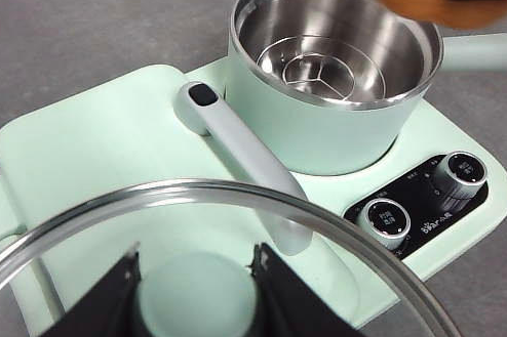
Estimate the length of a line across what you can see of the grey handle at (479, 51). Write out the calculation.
Real size: about 2.9 cm
Edge pixels: (479, 35), (479, 70)
Size in pixels = 70 - 35 = 35 px
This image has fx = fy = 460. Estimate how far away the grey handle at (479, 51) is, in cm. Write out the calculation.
Distance = focal length * real size / size in pixels = 460 * 2.9 / 35 = 38.1 cm
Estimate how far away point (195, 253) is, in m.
0.107
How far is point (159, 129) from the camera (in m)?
0.362
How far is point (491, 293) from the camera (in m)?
0.380
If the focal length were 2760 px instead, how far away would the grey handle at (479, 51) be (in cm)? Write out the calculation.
Distance = focal length * real size / size in pixels = 2760 * 2.9 / 35 = 228.7 cm
